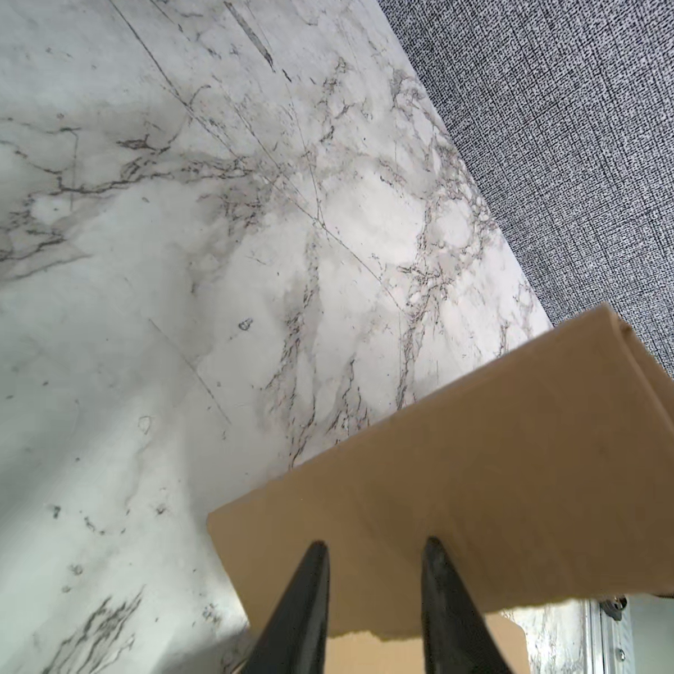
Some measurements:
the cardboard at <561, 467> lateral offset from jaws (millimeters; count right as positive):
40
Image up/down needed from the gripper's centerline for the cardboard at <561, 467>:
up
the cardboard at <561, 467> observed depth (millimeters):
79
